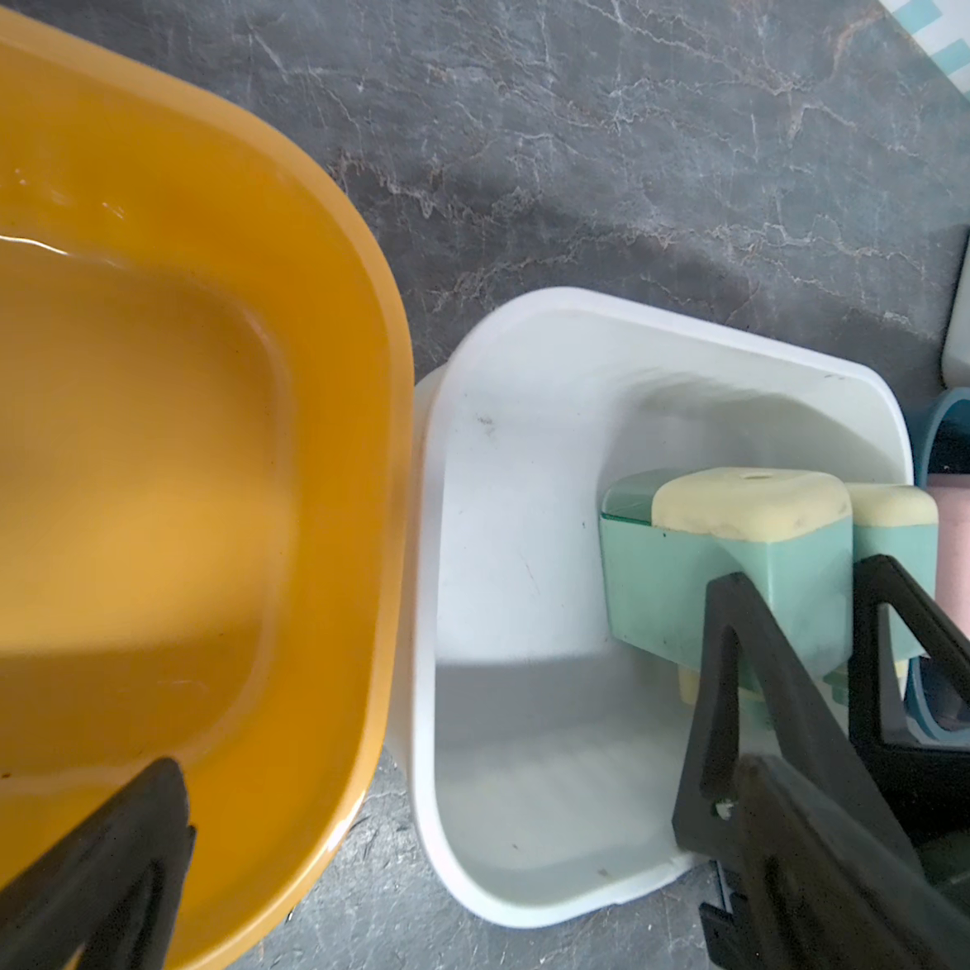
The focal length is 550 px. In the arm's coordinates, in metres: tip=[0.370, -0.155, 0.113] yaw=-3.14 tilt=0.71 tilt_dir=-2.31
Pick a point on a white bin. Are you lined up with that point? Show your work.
White bin: at (539, 720)
Going straight down, the gripper lands at: (376, 722)
Error right in the image: about 0.095 m
Error up in the image: about -0.036 m
Image right, in the arm's axes = (cos(yaw), sin(yaw)) = (cos(-3.14), sin(-3.14)) = (-1.000, -0.002)
Image up, in the arm's axes = (-sin(yaw), cos(yaw)) = (0.002, -1.000)
Move = error right * image right + error up * image up = 0.095 * (-1.000, -0.002) + (-0.036) * (0.002, -1.000) = (-0.095, 0.036) m
New position = tip + move = (0.370, -0.155) + (-0.095, 0.036) = (0.275, -0.119) m
Length of the move = sqrt((-0.095)^2 + 0.036^2) = 0.102 m
Lined up (within 0.02 m)? 0.102 >= 0.02, so no
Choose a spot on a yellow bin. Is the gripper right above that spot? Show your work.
Yellow bin: at (31, 339)
Going straight down, the gripper lands at: (376, 722)
Error right in the image: about -0.072 m
Error up in the image: about 0.086 m
Image right, in the arm's axes = (cos(yaw), sin(yaw)) = (cos(-3.14), sin(-3.14)) = (-1.000, -0.002)
Image up, in the arm's axes = (-sin(yaw), cos(yaw)) = (0.002, -1.000)
Move = error right * image right + error up * image up = -0.072 * (-1.000, -0.002) + 0.086 * (0.002, -1.000) = (0.072, -0.086) m
New position = tip + move = (0.370, -0.155) + (0.072, -0.086) = (0.442, -0.241) m
Length of the move = sqrt(0.072^2 + (-0.086)^2) = 0.112 m
Lined up (within 0.02 m)? 0.112 >= 0.02, so no
